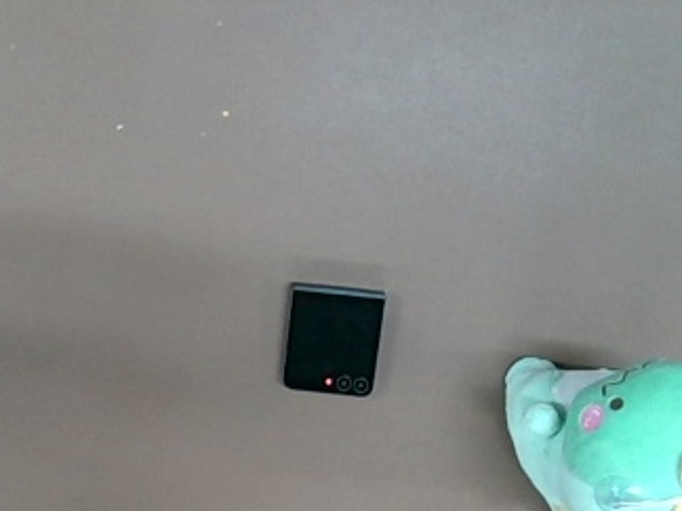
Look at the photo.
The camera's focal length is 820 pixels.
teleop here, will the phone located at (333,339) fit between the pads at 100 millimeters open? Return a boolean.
True

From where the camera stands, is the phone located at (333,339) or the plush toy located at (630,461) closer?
It's the plush toy.

